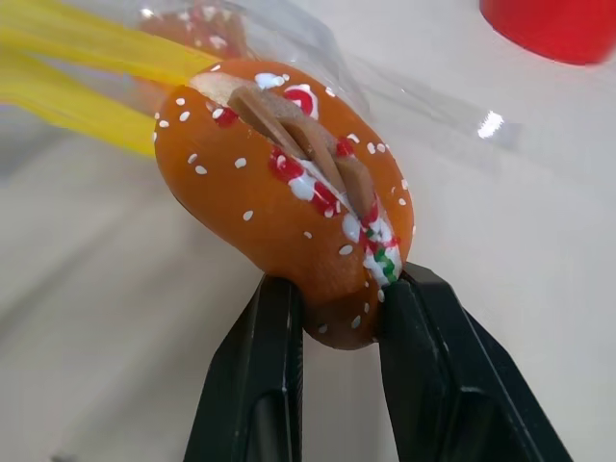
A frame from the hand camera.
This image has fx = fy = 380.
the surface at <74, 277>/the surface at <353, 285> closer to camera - The surface at <353, 285>
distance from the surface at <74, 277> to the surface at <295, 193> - 3.6 inches
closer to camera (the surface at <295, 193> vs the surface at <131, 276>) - The surface at <295, 193>
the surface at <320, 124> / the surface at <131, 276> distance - 3.2 inches
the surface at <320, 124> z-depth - 3.2 inches
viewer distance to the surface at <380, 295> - 3.0 inches
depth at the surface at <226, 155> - 2.7 inches
